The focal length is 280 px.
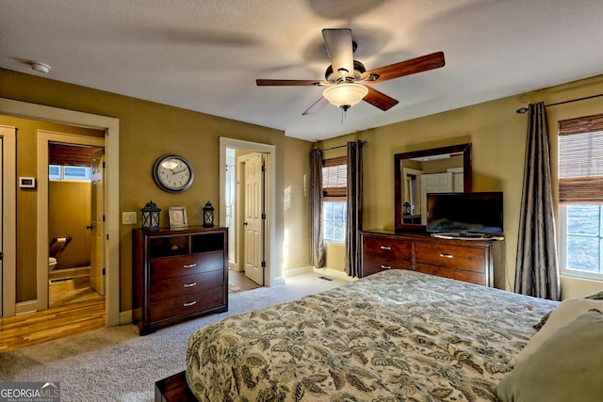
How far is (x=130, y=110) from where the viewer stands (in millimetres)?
3174

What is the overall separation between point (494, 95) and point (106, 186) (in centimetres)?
440

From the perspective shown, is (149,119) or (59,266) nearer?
(149,119)

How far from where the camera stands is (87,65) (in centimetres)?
243

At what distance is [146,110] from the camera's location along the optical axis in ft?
10.8

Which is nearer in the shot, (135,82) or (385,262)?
(135,82)

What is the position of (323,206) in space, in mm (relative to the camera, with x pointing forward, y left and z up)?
(5281, -415, -106)

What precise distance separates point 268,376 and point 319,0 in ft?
6.38

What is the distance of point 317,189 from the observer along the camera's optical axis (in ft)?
17.1

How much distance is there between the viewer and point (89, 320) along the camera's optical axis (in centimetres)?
319

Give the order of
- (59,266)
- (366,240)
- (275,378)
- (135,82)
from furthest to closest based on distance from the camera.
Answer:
(59,266) > (366,240) > (135,82) > (275,378)

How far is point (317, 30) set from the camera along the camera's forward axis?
195 cm

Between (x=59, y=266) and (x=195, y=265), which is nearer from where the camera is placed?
(x=195, y=265)

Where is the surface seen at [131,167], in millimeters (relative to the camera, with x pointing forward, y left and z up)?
(3180, 1918, 383)

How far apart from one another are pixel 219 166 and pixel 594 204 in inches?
163

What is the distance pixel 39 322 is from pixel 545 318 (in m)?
4.50

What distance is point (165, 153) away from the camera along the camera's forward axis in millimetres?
3441

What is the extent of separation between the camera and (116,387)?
6.60 feet

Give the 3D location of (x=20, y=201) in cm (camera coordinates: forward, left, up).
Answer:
(336, 335, 0)

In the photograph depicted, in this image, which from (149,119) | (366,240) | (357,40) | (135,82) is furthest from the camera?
(366,240)

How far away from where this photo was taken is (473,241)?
9.93ft

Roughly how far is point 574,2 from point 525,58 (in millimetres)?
709

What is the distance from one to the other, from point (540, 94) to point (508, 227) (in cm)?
146
